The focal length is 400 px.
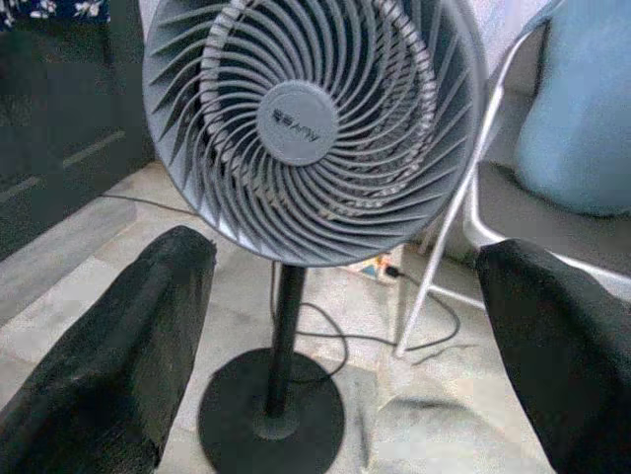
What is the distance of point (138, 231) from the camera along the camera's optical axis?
110.0cm

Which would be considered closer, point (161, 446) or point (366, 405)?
point (161, 446)

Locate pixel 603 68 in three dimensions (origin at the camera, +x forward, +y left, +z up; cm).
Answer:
(72.6, -52.8, 30.2)

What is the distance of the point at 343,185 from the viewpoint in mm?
306

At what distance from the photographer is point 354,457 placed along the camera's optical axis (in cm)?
74.4

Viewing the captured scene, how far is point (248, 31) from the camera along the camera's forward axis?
274 mm

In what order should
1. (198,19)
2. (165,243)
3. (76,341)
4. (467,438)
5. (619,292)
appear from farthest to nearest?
(467,438)
(619,292)
(198,19)
(165,243)
(76,341)

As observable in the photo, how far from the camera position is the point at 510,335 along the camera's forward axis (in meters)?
0.088

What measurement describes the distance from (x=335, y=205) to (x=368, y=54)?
0.112 m

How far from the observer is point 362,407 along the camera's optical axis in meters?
0.815

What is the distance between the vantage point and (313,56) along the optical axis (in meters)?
0.279

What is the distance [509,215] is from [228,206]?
0.592 m

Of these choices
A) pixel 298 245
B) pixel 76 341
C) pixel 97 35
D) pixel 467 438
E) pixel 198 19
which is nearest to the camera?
pixel 76 341

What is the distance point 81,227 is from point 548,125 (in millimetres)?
1142

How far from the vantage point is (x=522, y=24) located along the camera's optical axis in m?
0.831

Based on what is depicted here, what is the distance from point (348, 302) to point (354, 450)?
345 mm

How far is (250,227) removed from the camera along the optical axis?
0.351m

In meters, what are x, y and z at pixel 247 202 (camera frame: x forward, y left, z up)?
(0.343, 0.055, 0.027)

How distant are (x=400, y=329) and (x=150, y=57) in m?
0.836

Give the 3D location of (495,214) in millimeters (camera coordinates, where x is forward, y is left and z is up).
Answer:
(737, -336, 37)

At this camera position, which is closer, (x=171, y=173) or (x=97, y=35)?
(x=171, y=173)

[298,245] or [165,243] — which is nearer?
[165,243]

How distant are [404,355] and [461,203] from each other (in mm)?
364
